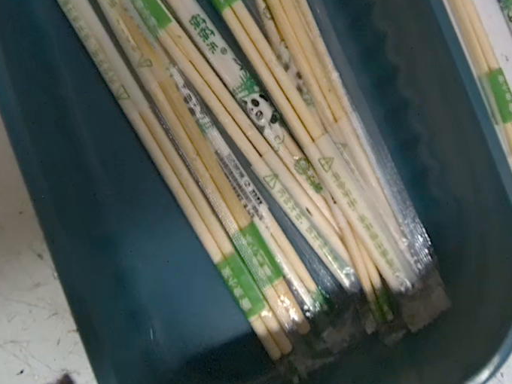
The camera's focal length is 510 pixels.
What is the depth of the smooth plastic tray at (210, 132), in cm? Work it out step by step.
Real span ≈ 16.5 cm
Endpoints: (32, 199), (457, 40)
Apparent span = √((457 - 32)² + (199 - 40)²) = 454 px
Distance = focal length · real span / apparent span = 510 · 16.5 / 454 = 18.5 cm
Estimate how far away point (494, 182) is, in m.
0.199
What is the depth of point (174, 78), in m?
0.235
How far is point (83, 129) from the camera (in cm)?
22.6
